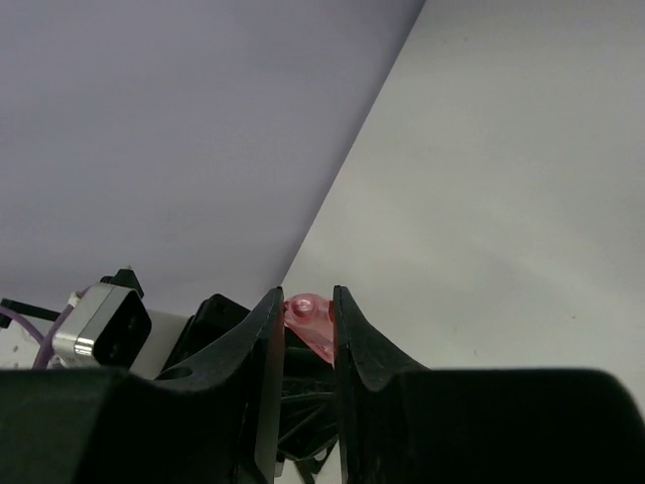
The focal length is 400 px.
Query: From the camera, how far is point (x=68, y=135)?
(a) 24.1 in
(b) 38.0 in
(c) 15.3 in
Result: a
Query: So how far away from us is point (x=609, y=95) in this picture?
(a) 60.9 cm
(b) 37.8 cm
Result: b
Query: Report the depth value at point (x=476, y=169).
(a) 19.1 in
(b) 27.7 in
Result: a
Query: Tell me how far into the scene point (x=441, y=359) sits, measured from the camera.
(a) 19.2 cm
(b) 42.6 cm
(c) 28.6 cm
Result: b
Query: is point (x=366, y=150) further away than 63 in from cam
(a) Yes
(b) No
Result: b
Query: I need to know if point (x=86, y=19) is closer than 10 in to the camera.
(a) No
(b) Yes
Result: a
